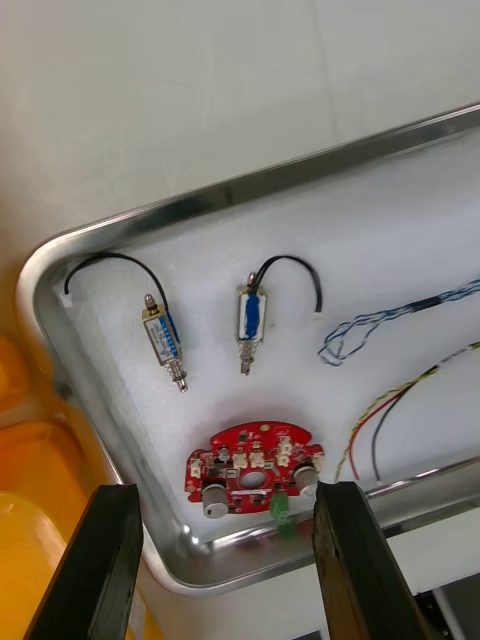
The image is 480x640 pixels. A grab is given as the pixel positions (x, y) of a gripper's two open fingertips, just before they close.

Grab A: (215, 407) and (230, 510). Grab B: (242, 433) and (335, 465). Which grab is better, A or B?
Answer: A

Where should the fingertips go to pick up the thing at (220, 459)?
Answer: [[205, 424], [326, 460]]

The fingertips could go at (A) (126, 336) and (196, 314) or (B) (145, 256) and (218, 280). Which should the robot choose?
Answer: A

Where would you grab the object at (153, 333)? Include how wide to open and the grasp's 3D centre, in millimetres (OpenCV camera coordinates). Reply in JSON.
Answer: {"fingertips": [[139, 354], [198, 336]], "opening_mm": 36, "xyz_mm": [-36, 20, 228]}

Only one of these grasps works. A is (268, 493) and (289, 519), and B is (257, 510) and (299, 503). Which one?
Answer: B

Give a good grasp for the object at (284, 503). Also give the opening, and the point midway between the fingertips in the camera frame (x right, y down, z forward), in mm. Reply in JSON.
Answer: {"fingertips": [[256, 510], [300, 505]], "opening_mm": 32, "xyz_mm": [34, 140, 277]}

